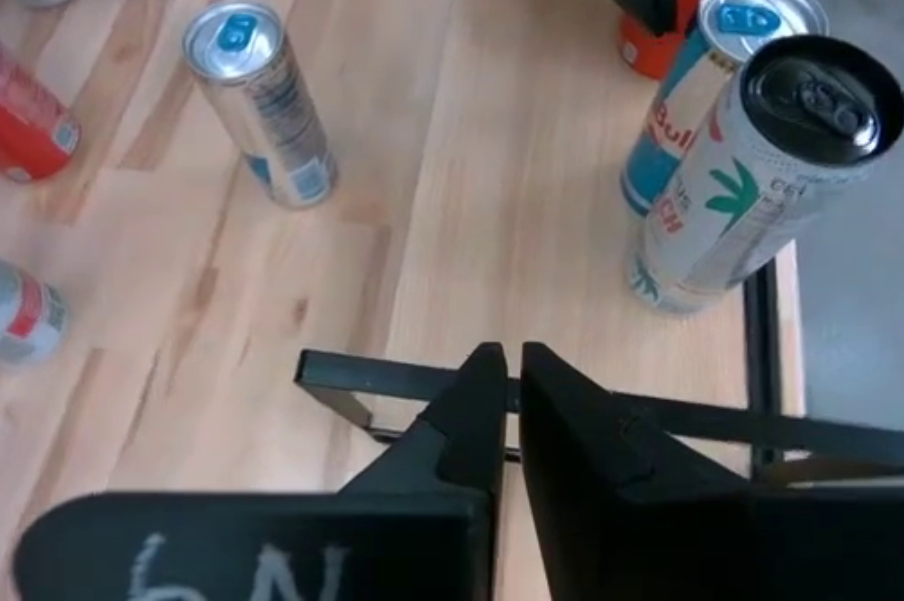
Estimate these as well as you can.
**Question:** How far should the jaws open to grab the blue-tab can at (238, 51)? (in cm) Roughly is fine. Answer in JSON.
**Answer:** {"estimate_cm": 5}

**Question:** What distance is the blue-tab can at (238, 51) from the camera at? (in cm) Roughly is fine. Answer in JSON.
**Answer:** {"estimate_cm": 29}

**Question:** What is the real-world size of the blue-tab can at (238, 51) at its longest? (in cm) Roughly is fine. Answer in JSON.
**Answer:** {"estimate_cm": 13}

